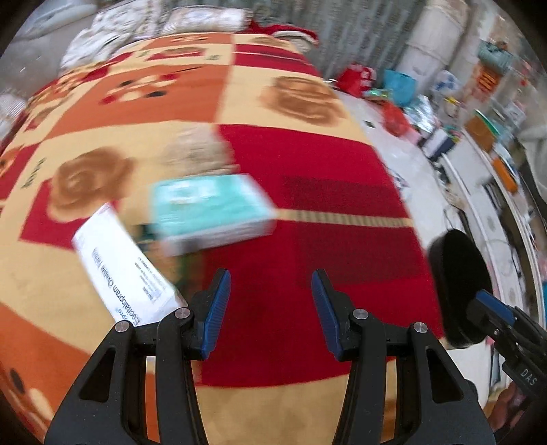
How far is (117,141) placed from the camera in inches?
7.52

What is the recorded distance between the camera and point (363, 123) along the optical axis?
1.355 m

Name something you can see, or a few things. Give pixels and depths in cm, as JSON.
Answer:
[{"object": "blanket", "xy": [308, 192], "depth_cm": 19.8}, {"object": "white medicine box", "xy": [123, 270], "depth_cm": 10.0}, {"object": "brownish crumpled wad", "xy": [195, 154], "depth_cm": 15.2}, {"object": "teal tissue pack", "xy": [212, 209], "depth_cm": 12.8}]

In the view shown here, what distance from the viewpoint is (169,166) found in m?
0.184

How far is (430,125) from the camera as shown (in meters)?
1.293

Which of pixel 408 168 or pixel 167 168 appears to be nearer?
pixel 167 168

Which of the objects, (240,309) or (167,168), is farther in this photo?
(167,168)

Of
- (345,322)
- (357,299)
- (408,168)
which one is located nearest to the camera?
(345,322)

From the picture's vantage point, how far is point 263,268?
0.498 ft

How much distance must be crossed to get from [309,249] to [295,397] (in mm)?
115

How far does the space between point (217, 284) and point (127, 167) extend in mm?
168

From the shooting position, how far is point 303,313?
0.458ft

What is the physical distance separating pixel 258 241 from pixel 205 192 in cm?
5.5

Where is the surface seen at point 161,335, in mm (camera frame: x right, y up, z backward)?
(-40, -40, -61)

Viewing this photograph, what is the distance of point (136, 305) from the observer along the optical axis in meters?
0.091

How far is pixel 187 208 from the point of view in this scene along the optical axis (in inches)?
4.84

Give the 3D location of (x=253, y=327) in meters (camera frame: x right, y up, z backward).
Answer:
(-0.012, -0.069, -0.129)
